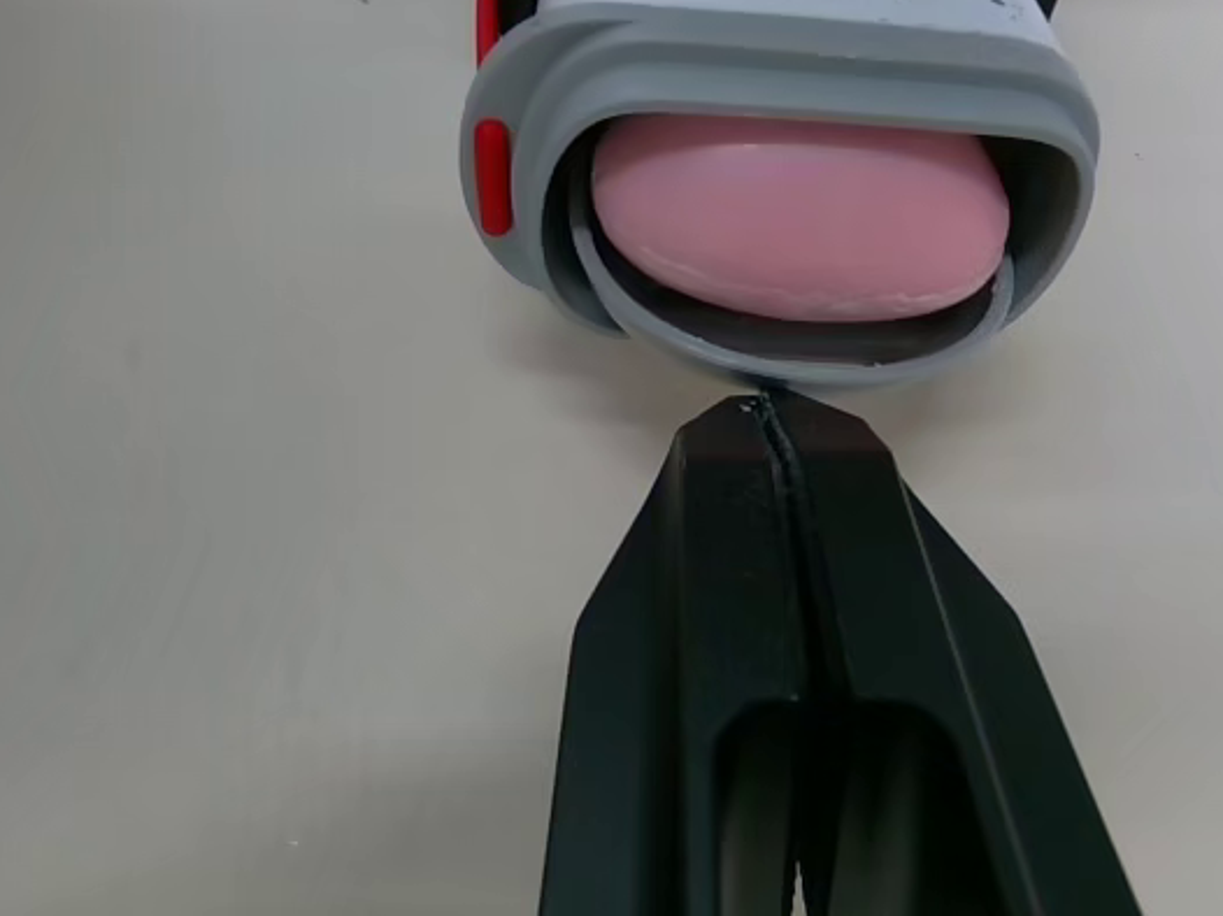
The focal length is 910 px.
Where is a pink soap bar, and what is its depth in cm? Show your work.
Pixel: (800, 217)
Opposite edges: (596, 208), (1007, 233)
Apparent span = sqrt((1007 - 596)^2 + (233 - 208)^2) = 412 px
Real span ≈ 4.8 cm
Depth = focal length * real span / apparent span = 910 * 4.8 / 412 = 10.6 cm
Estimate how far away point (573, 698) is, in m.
0.061
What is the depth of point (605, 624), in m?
0.065
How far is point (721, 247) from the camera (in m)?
0.100
